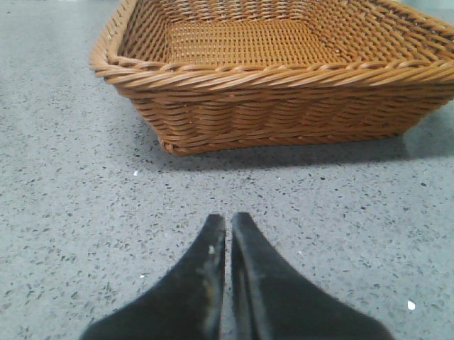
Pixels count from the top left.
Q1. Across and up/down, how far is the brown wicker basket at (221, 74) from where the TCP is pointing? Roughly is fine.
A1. left: 0 inches, then up: 2 inches

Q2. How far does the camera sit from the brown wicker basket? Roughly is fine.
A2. 7 inches

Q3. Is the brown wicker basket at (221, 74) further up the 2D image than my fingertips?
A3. yes

